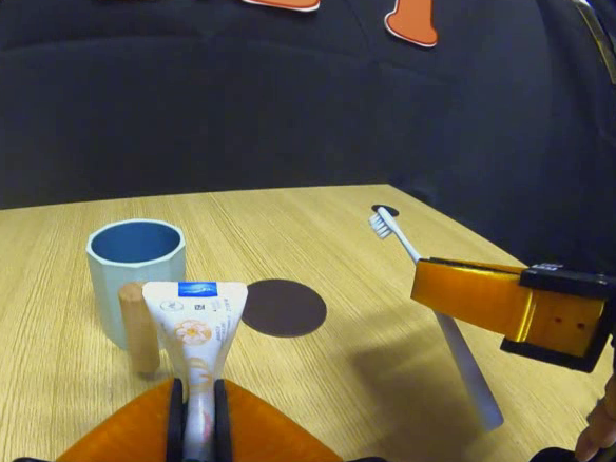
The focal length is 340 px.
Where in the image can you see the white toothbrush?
[453, 335]

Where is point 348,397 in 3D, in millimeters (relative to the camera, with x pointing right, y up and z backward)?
(52, -178, -293)

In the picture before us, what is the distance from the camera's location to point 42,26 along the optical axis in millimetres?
274

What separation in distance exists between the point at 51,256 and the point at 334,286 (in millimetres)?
407

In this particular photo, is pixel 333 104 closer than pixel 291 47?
No

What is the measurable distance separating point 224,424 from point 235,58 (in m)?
0.512

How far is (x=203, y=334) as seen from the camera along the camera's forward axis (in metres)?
0.139

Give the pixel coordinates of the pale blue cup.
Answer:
(134, 271)

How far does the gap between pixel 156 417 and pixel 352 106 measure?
1.999ft

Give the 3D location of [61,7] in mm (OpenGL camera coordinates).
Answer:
(-293, 364, -272)

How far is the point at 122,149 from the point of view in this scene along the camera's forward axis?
1.468 ft

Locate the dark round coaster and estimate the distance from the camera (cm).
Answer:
(284, 308), 39.5 cm

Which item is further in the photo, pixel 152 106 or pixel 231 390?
pixel 152 106

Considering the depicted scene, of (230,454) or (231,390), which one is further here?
(231,390)

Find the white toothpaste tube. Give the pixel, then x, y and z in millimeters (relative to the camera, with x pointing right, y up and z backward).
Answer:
(194, 329), at (-49, -51, -139)

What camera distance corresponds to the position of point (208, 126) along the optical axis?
491 mm

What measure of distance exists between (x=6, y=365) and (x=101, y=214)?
0.339m

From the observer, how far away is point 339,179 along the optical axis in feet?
2.224

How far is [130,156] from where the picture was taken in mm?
461

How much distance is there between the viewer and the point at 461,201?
2.997 ft

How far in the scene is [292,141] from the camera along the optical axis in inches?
22.76
